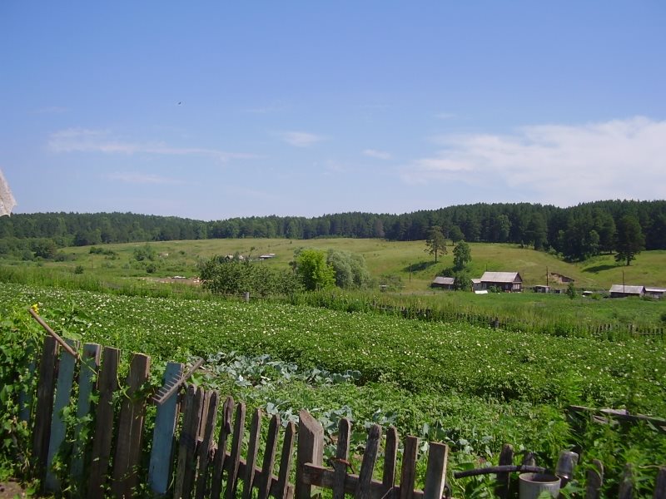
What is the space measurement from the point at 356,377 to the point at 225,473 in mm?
7868

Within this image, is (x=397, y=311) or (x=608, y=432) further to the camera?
(x=397, y=311)

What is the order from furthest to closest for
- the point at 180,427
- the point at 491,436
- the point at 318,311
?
the point at 318,311
the point at 491,436
the point at 180,427

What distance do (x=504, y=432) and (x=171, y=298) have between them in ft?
77.8

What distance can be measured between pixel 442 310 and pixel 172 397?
22401 millimetres

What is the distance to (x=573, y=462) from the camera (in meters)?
2.47

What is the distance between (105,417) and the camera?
416 centimetres

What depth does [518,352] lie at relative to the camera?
52.0ft

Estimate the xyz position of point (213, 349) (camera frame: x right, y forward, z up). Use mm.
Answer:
(-2872, 13102, -2412)

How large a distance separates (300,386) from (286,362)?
3.76 m

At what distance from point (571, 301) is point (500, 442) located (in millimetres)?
62911

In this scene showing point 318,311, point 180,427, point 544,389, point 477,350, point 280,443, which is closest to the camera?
point 180,427

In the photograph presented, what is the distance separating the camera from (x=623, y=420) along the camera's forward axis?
2.92 meters

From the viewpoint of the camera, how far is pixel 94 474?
4.18 m

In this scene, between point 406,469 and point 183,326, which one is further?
point 183,326

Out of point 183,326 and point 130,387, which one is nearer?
point 130,387

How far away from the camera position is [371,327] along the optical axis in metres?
19.4

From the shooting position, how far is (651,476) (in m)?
2.31

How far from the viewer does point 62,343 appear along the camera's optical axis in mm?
4324

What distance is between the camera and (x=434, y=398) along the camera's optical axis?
877 centimetres

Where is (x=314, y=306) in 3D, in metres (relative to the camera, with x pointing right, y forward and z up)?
(-0.99, 28.83, -3.02)

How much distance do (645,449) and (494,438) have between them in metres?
4.55

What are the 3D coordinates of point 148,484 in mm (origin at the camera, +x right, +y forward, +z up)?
(-1335, 3945, -1703)
